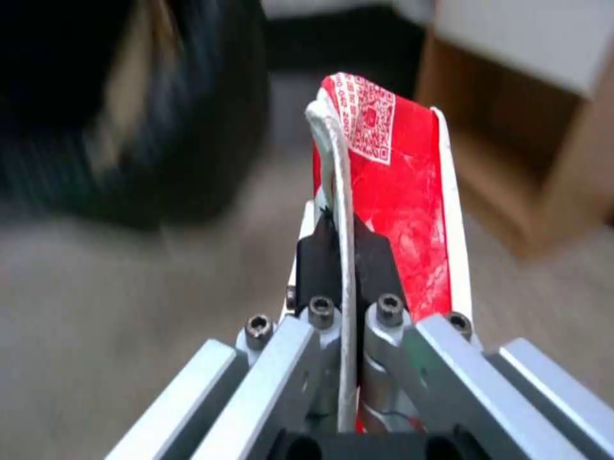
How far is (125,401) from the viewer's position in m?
0.446

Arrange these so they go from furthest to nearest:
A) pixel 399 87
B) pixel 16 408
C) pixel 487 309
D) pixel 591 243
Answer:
pixel 399 87
pixel 591 243
pixel 487 309
pixel 16 408

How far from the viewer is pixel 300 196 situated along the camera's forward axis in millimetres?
800

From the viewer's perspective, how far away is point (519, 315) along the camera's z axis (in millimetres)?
575

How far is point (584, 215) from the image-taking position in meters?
0.666

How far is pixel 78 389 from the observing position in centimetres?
45.4

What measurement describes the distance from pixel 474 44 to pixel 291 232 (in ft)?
1.648

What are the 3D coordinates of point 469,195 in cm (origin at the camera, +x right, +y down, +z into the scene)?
(39.4, -6.5, 76.0)

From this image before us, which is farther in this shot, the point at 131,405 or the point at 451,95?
the point at 451,95

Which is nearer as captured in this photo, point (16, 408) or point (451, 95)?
point (16, 408)

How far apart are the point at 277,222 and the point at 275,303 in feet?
0.632

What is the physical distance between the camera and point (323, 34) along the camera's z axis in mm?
732

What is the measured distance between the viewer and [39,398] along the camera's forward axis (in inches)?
17.41

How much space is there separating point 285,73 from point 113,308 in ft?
1.740

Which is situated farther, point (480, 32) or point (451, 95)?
point (451, 95)

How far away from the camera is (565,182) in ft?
1.899

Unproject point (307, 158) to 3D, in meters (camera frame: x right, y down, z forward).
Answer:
(-0.003, -0.160, 0.917)

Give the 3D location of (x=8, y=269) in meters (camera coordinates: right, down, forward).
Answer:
(-0.583, 0.057, 0.599)

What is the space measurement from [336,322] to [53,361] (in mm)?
574

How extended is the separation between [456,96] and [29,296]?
1057 mm

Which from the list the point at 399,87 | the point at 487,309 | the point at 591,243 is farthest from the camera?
the point at 399,87

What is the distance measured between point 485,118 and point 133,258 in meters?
1.014

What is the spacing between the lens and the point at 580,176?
59.0 cm
